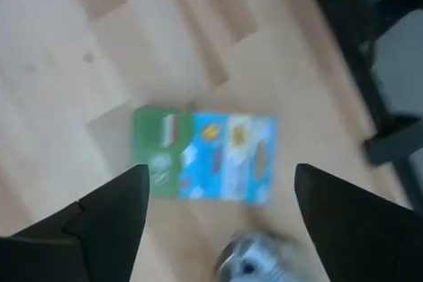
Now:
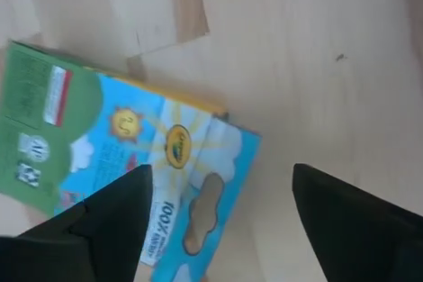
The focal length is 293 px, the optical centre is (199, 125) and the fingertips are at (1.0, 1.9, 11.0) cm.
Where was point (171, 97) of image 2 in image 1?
[228, 113]
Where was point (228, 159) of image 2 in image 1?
[266, 131]
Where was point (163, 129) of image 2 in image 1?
[231, 128]
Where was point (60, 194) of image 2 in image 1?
[181, 181]
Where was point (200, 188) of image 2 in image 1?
[256, 149]
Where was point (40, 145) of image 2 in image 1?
[162, 160]
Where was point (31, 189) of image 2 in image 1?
[163, 186]
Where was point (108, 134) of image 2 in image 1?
[203, 140]
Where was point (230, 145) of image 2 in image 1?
[266, 125]
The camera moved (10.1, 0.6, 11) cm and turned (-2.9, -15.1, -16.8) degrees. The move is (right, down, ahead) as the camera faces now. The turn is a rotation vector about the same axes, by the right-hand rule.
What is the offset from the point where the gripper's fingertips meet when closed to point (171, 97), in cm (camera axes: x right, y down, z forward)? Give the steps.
In image 1: (228, 113)
Lens distortion: small
With the camera's turn undone = (228, 113) rotated by (2.9, 15.1, 16.8) degrees = (314, 118)
Parallax in x = 314 − 171 = 143 px
Pixels from centre = 314 − 199 = 115 px
Depth = (focal length × move right − pixels from centre × move ahead) / parallax = (293 × 10.1 − 115 × 11) / 143 = (2959.3 − 1265) / 143 = 1694.3 / 143 = 11.8 cm
Right of the camera = (x − centre x) × depth / focal length = (171 − 199) × 11.8 / 293 = -1.1 cm
Down from the camera = (y − centre y) × depth / focal length = (97 − 125) × 11.8 / 293 = -1.1 cm
Offset = (right, down, depth) − fingertips = (-1.1, -1.1, 11.8) − (1.0, 1.9, 11.0) = (-2.1, -3.0, 0.8) cm
Would the fingertips close on that exact spot? no
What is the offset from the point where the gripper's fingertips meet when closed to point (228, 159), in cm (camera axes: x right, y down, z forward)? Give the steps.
In image 1: (266, 131)
Lens distortion: small
With the camera's turn undone = (266, 131) rotated by (2.9, 15.1, 16.8) degrees = (350, 149)
Parallax in x = 350 − 228 = 122 px
Pixels from centre = 350 − 199 = 151 px
Depth = (focal length × move right − pixels from centre × move ahead) / parallax = (293 × 10.1 − 151 × 11) / 122 = (2959.3 − 1661) / 122 = 1298.3 / 122 = 10.6 cm
Right of the camera = (x − centre x) × depth / focal length = (228 − 199) × 10.6 / 293 = 1.0 cm
Down from the camera = (y − centre y) × depth / focal length = (159 − 125) × 10.6 / 293 = 1.2 cm
Offset = (right, down, depth) − fingertips = (1.0, 1.2, 10.6) − (1.0, 1.9, 11.0) = (0.0, -0.7, -0.4) cm
Would the fingertips close on that exact spot? yes
